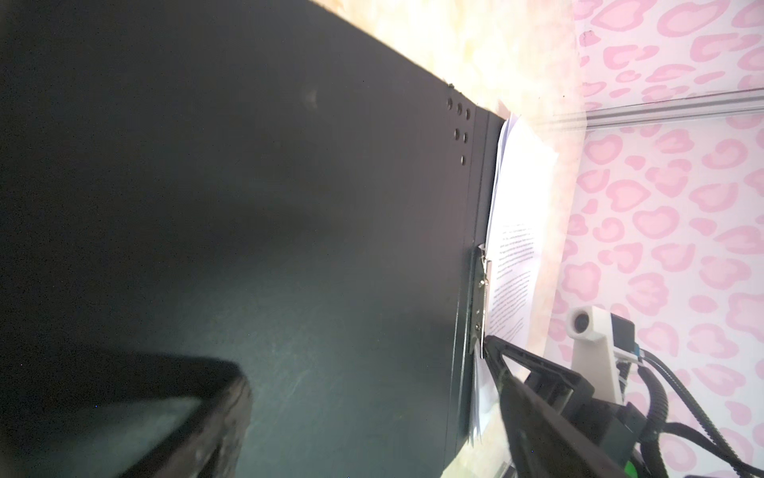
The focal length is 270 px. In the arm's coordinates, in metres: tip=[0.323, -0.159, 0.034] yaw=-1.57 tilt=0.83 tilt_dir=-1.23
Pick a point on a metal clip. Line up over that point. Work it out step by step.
Metal clip: pixel (480, 290)
Going straight down, the gripper lands at: (312, 349)
Offset right in the image ≈ 0.178 m
Offset up in the image ≈ -0.027 m, ignoring height (the point only appears above the landing spot because of the viewpoint)
Image right, in the arm's axes = (cos(yaw), sin(yaw)) = (cos(-1.57), sin(-1.57)) = (0.001, -1.000)
Image up, in the arm's axes = (-sin(yaw), cos(yaw)) = (1.000, 0.001)
Move = offset right × image right + offset up × image up = 0.178 × (0.001, -1.000) + (-0.027) × (1.000, 0.001) = (-0.027, -0.178) m
New position = tip + move = (0.323, -0.159) + (-0.027, -0.178) = (0.296, -0.337) m
Length of the move = √((-0.027)² + (-0.178)²) = 0.180 m
Lined up before the move (within 0.02 m)? 0.180 ≥ 0.02, so no
